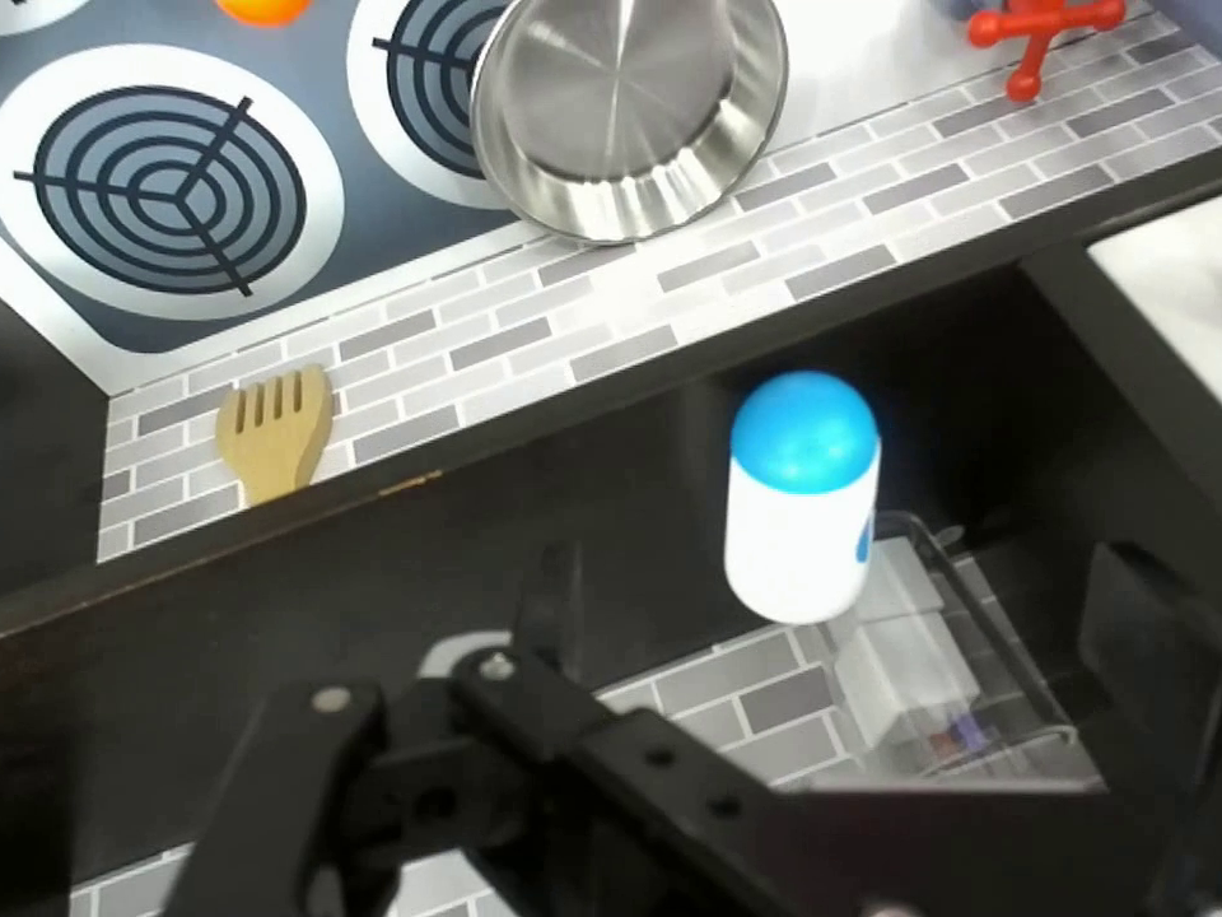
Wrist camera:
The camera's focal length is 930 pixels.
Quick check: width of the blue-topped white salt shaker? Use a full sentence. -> Width-wise, the blue-topped white salt shaker comes in at 1.1 inches.
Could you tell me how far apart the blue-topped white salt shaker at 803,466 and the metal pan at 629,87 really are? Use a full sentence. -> The Euclidean distance from the blue-topped white salt shaker at 803,466 to the metal pan at 629,87 measures 9.5 inches.
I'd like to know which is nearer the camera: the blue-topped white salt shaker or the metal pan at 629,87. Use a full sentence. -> Between the metal pan at 629,87 and the blue-topped white salt shaker, the nearer to the camera turns out to be the blue-topped white salt shaker.
